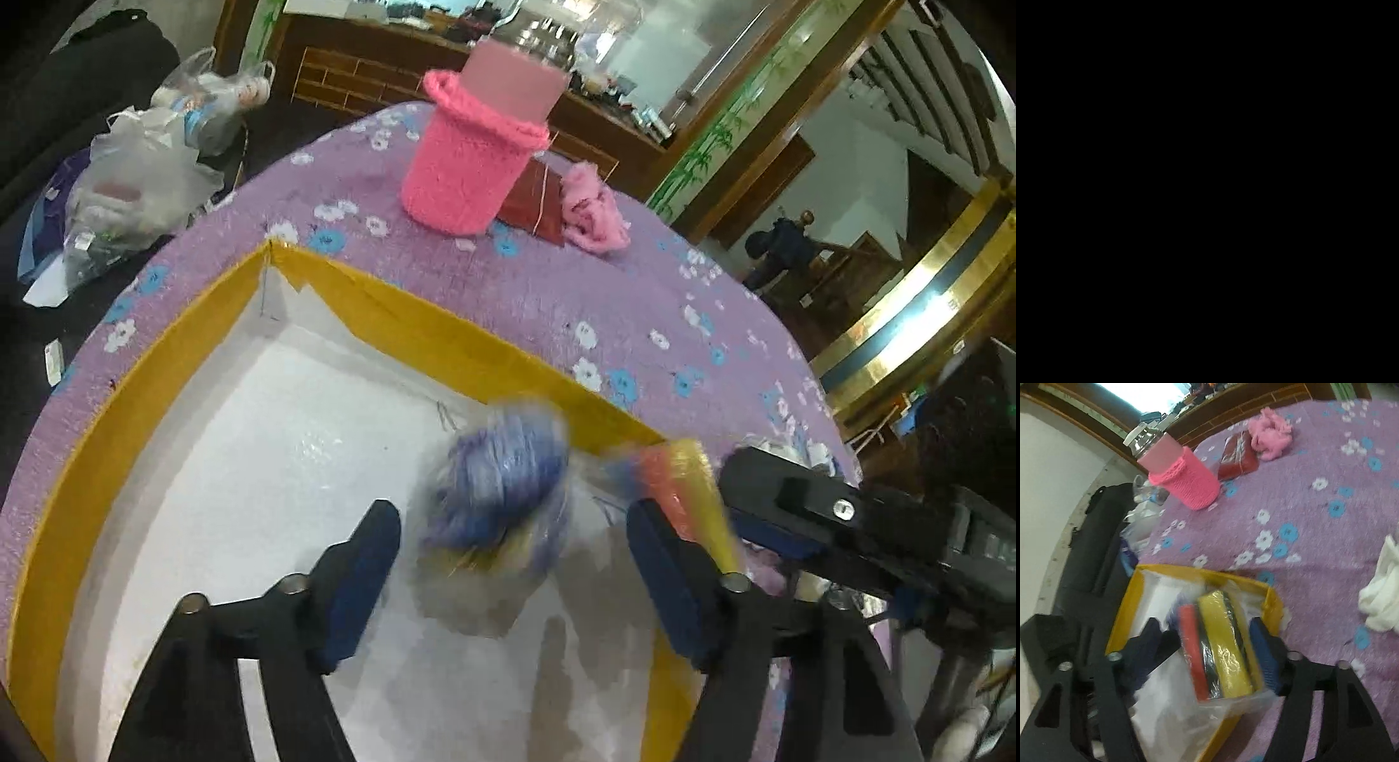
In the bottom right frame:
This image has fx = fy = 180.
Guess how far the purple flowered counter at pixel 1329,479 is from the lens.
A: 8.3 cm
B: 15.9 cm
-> B
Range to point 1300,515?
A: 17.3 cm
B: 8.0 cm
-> A
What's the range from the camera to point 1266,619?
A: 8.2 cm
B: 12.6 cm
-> B
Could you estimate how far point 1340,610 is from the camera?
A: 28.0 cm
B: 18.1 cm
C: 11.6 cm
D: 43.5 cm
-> C
